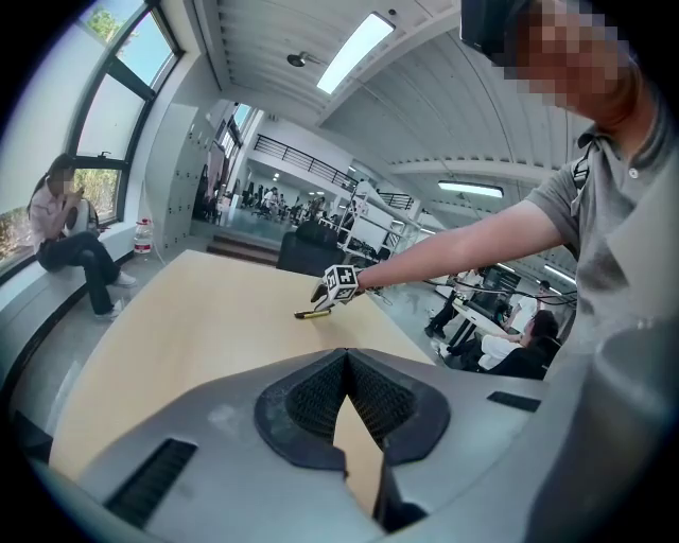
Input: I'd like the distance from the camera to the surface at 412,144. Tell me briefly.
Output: The estimated depth of the surface at 412,144 from the camera is 2.1 metres.
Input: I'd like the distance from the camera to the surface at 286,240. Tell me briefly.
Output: The estimated depth of the surface at 286,240 from the camera is 1.2 metres.
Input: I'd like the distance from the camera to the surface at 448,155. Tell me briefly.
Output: The estimated depth of the surface at 448,155 from the camera is 1.9 metres.
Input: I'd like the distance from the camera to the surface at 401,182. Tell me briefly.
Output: The estimated depth of the surface at 401,182 from the camera is 3.4 metres.
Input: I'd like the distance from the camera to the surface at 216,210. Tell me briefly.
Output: The estimated depth of the surface at 216,210 from the camera is 2.4 metres.
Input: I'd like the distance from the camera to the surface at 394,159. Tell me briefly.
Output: The estimated depth of the surface at 394,159 from the camera is 2.8 metres.
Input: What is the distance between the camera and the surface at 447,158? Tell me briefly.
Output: Looking through the camera, the surface at 447,158 is about 2.0 metres away.
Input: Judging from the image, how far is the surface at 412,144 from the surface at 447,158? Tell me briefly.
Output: The Euclidean distance from the surface at 412,144 to the surface at 447,158 measures 0.6 metres.
